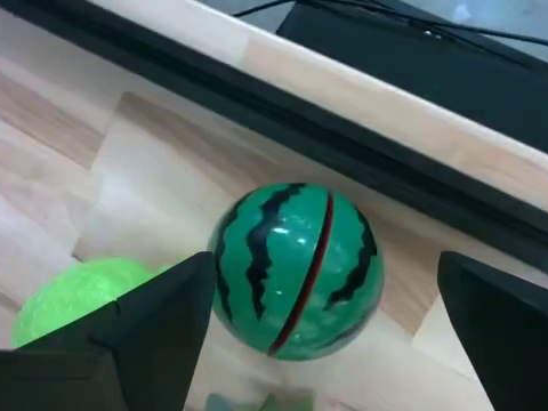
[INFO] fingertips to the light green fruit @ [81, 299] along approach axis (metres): 0.024
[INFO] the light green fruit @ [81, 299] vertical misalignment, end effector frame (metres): 0.028 down
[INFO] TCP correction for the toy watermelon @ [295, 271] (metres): 0.013 left; 0.001 down
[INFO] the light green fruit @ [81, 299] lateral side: left
